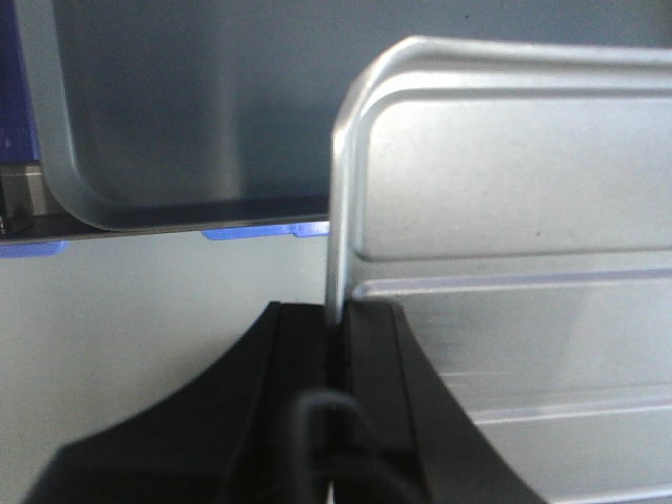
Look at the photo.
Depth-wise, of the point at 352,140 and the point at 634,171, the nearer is the point at 352,140.
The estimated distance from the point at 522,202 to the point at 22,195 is 210 mm.
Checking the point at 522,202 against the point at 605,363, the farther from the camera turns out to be the point at 605,363.
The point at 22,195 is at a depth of 234 mm.
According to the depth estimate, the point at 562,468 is 177 mm from the camera.
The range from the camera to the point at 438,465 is 65 mm.
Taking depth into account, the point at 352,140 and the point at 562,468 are 141 mm apart.
